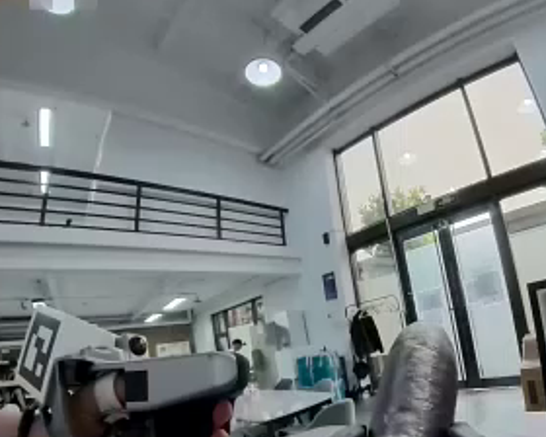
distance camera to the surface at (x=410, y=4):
345 centimeters
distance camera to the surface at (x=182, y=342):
645 centimeters
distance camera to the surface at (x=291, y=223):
563 centimeters
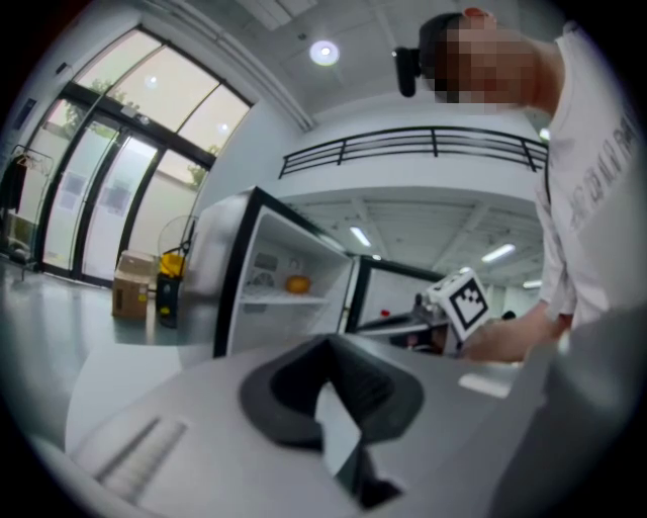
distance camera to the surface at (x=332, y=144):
255 centimeters
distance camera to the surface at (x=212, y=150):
213 centimeters
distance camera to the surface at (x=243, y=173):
252 centimeters
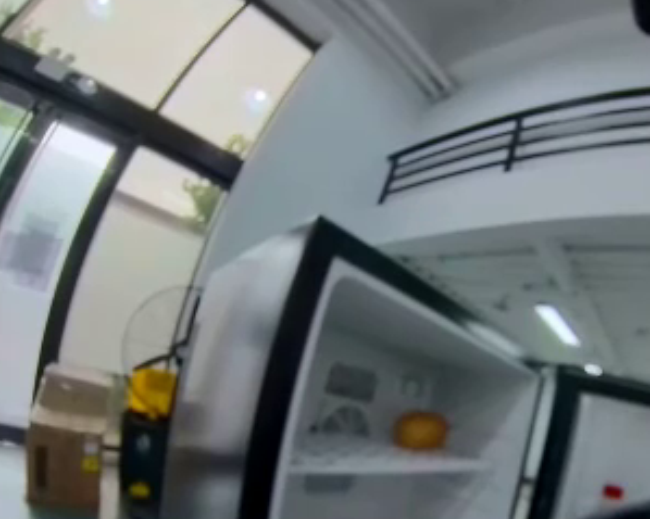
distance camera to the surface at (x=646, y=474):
23 centimeters
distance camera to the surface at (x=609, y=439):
28 centimeters
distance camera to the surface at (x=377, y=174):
377 centimeters
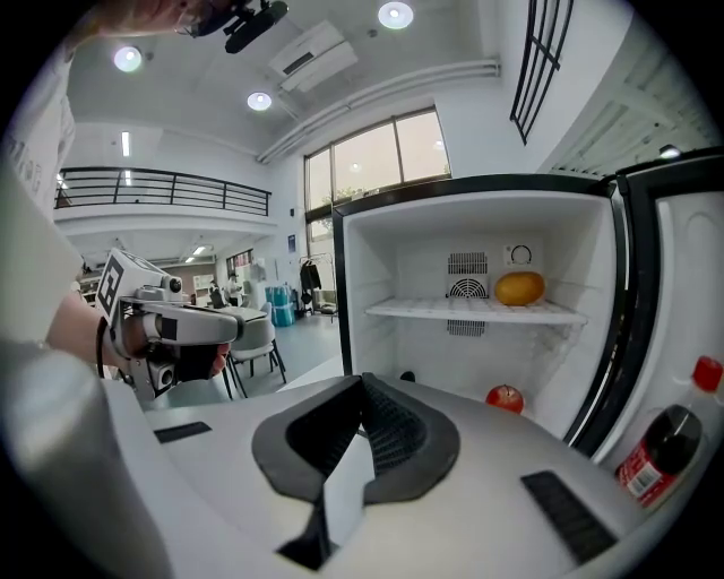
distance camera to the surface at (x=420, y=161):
271 centimeters
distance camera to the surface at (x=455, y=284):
36 centimeters
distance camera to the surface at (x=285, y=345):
256 centimeters
